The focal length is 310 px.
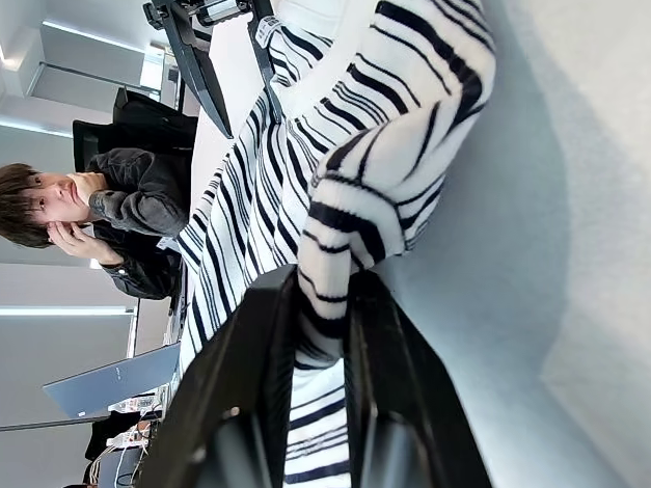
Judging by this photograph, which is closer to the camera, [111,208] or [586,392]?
[586,392]

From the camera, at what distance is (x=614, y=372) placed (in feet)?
0.196

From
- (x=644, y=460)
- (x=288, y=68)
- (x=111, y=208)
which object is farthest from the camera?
(x=111, y=208)

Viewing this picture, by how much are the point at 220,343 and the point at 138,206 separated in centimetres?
97.9

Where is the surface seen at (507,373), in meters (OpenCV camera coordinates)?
(0.046, 0.032, 0.077)

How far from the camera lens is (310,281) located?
0.071m

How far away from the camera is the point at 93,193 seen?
0.901 metres

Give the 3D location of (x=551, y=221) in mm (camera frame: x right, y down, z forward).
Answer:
(52, -5, 72)

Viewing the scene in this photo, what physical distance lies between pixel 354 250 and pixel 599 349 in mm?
54

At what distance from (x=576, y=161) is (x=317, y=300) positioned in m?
0.064

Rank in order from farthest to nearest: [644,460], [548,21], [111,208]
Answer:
[111,208] → [548,21] → [644,460]

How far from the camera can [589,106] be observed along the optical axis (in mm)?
67

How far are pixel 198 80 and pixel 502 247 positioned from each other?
0.246 meters

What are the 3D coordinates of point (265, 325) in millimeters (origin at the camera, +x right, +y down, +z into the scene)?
(-12, 16, 61)

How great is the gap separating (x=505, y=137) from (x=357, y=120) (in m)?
0.059

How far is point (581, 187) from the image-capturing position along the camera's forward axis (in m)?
0.067

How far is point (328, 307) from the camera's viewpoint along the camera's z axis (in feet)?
0.232

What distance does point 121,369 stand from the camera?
0.667 meters

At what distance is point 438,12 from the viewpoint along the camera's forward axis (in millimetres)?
93

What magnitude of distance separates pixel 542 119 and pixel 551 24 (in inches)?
0.92

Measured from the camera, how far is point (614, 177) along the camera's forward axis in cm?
6.2

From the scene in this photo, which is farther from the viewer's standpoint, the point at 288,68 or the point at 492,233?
the point at 288,68

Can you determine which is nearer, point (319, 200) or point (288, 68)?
point (319, 200)
